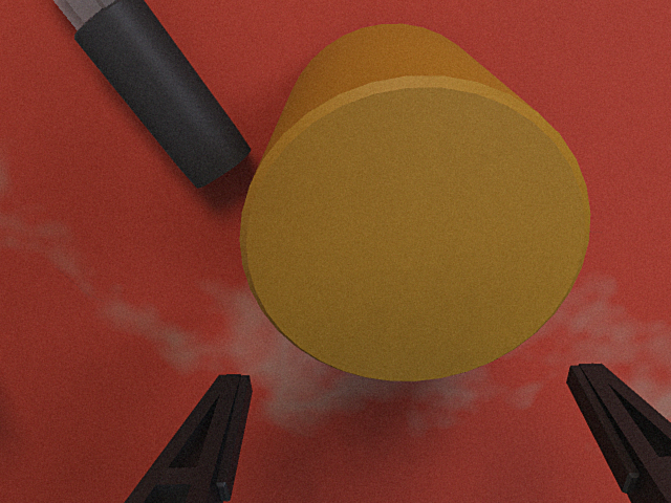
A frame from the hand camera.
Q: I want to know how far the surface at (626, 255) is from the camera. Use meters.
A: 0.142
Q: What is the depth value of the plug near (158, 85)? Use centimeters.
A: 11.0
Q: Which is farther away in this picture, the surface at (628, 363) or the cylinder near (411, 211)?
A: surface at (628, 363)
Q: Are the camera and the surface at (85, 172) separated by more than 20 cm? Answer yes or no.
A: No.
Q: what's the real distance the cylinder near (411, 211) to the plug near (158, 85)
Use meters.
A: 0.068
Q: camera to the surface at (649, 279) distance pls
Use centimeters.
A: 14.6
